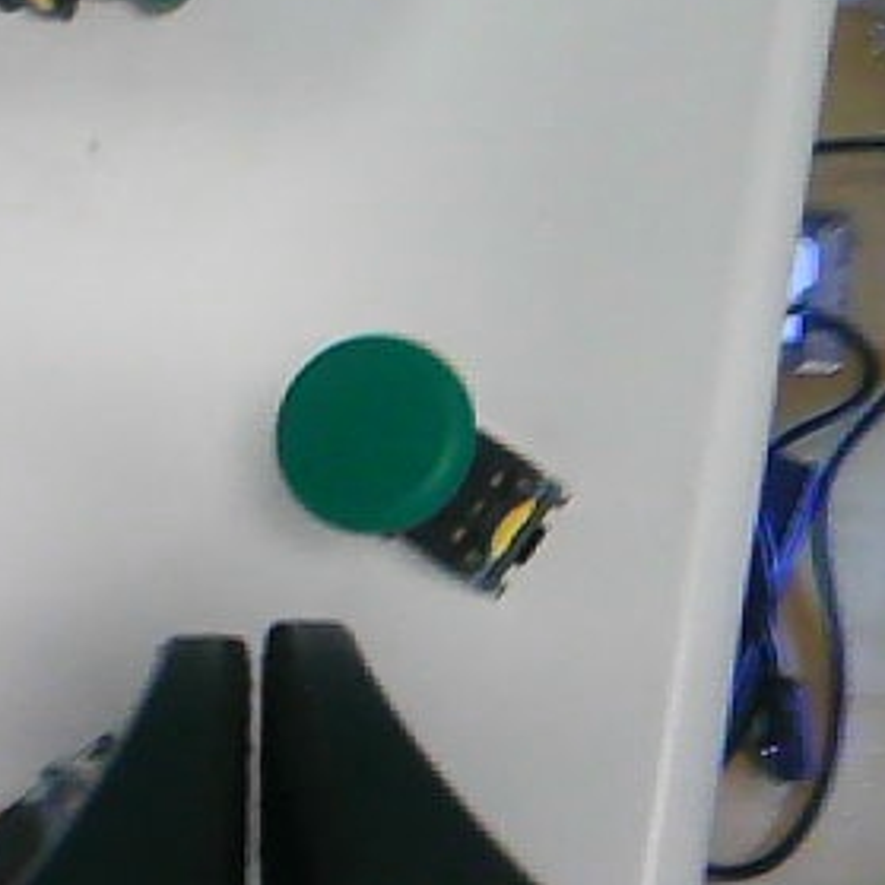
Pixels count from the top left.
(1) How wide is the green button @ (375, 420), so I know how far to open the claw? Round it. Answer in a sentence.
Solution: Measured across, the green button @ (375, 420) comes to 4 centimetres.
